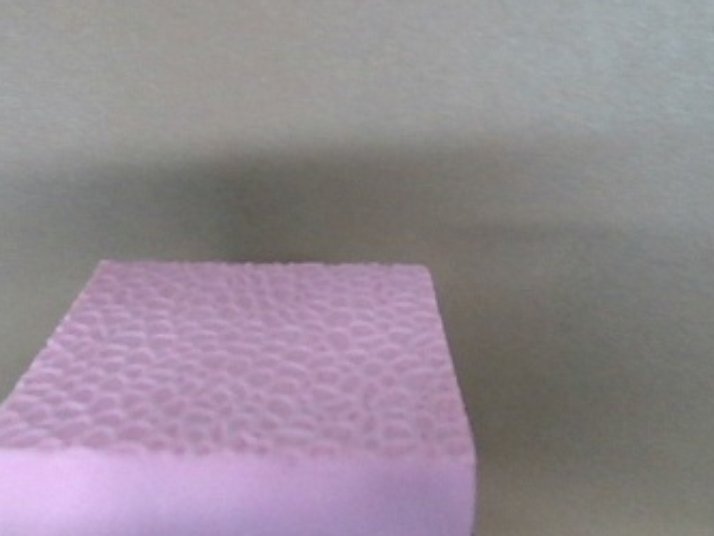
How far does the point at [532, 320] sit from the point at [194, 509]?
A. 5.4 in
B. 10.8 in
A
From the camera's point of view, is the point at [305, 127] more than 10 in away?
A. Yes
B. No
B
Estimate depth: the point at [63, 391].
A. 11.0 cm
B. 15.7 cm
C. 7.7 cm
A
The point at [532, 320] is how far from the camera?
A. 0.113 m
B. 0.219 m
B
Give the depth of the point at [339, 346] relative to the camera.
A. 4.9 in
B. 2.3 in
A
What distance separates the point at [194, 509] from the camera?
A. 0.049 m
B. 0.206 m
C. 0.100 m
C
